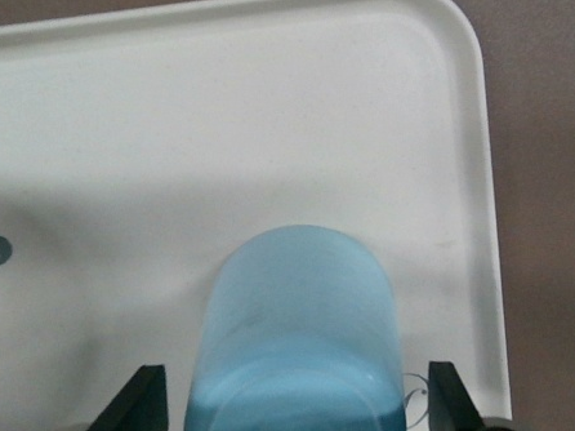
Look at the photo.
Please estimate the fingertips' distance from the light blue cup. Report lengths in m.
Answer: 0.049
